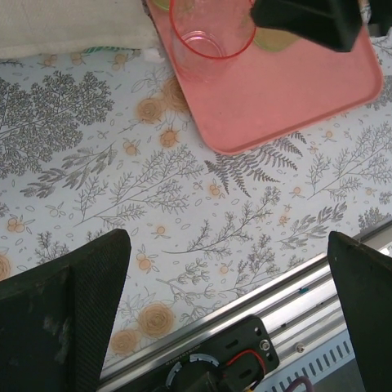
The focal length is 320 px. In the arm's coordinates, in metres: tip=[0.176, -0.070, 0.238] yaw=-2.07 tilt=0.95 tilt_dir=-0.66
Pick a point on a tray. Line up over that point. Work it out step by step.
Tray: pixel (293, 90)
Where the gripper would land: (184, 224)
Gap right in the picture ≈ 0.137 m
Gap up in the picture ≈ 0.173 m
Picture right, in the arm's axes = (cos(yaw), sin(yaw)) = (cos(-2.07), sin(-2.07)) = (-0.479, -0.878)
Picture up, in the arm's axes = (-sin(yaw), cos(yaw)) = (0.878, -0.479)
Move = gap right × picture right + gap up × picture up = 0.137 × (-0.479, -0.878) + 0.173 × (0.878, -0.479) = (0.086, -0.203) m
Goal = tip + move = (0.176, -0.070) + (0.086, -0.203) = (0.262, -0.273) m
Length of the move = √(0.086² + (-0.203)²) = 0.220 m
Lined up before moving (within 0.02 m)? 0.220 ≥ 0.02, so no
